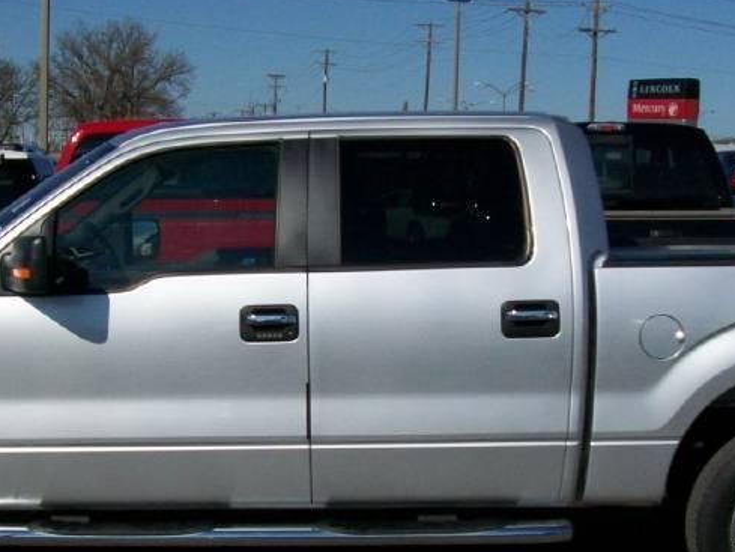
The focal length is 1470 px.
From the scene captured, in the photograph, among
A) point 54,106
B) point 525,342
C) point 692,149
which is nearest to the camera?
point 525,342

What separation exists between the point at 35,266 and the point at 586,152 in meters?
2.28

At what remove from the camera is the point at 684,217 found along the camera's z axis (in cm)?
971

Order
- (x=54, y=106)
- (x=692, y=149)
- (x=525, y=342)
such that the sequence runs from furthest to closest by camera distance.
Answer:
(x=54, y=106), (x=692, y=149), (x=525, y=342)

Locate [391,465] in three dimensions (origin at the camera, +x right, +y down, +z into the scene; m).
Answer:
(0.10, 0.75, 5.81)

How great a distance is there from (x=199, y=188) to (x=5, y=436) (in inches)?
49.8

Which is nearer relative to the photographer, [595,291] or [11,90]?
[595,291]

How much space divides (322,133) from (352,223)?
40 cm

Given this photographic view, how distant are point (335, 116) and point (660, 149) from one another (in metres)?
6.99

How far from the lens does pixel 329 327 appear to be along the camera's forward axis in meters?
5.74

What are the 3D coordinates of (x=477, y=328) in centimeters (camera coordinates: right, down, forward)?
(43, 21, 575)

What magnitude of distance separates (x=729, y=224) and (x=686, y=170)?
2.75 metres

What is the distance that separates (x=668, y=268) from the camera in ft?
19.1

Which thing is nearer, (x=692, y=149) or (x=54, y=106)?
(x=692, y=149)

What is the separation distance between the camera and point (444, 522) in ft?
19.3

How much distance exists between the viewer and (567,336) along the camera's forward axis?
5.77 metres

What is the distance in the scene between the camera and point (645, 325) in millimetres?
5805

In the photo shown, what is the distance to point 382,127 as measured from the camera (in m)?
6.04

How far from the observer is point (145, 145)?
19.7ft

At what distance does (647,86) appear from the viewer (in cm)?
3860

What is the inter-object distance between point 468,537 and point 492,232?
3.99ft

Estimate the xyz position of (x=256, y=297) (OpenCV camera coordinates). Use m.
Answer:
(-0.44, 0.08, 5.75)
